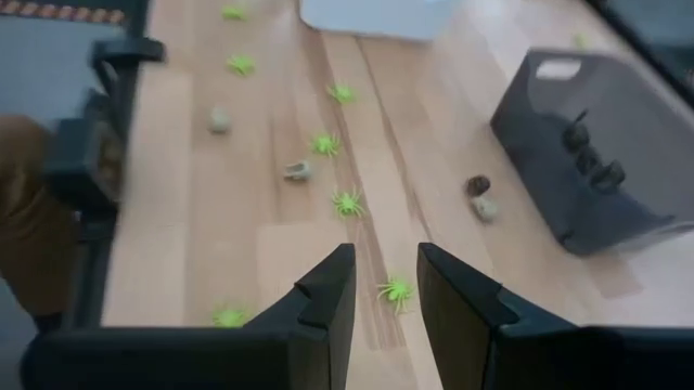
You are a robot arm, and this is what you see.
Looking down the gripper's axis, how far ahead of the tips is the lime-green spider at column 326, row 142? I'd say 223 millimeters.
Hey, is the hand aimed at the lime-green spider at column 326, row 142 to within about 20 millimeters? no
